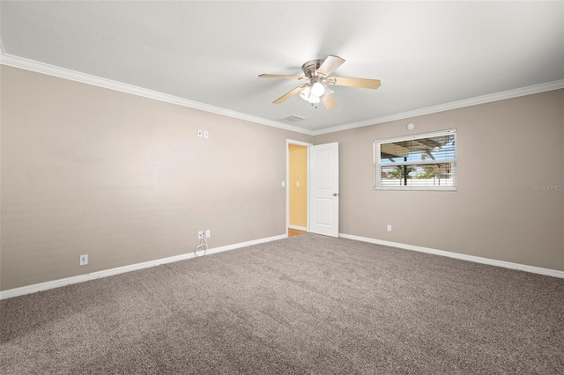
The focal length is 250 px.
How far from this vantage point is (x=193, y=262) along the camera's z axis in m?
3.64

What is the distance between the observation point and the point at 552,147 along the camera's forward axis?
3.18 metres

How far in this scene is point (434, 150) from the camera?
13.8 feet

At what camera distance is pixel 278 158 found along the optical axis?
524 cm

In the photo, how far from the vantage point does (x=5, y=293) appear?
252cm

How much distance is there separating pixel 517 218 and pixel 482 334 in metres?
2.38

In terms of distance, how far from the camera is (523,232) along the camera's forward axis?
3379 mm

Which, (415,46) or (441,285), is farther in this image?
(441,285)

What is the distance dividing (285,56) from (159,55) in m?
1.26

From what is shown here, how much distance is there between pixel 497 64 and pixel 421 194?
216cm

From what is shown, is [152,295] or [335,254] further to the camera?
[335,254]

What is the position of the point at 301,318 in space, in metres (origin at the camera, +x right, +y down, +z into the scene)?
(0.17, 1.12, 2.13)

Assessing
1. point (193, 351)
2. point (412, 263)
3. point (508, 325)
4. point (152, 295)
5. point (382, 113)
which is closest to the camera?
point (193, 351)

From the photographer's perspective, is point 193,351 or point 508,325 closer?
point 193,351

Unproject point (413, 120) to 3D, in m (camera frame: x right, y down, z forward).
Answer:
(2.32, -1.19, 4.39)

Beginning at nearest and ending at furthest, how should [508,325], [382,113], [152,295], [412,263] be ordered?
[508,325]
[152,295]
[412,263]
[382,113]

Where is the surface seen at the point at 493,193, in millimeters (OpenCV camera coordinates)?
(3038, 82, 3594)

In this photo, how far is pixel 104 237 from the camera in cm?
311

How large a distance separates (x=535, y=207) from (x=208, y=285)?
14.1 ft

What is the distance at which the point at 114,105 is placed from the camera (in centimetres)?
318

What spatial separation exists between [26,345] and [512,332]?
11.8ft

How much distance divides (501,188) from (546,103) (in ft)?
3.88

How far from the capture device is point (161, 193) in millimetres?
3594
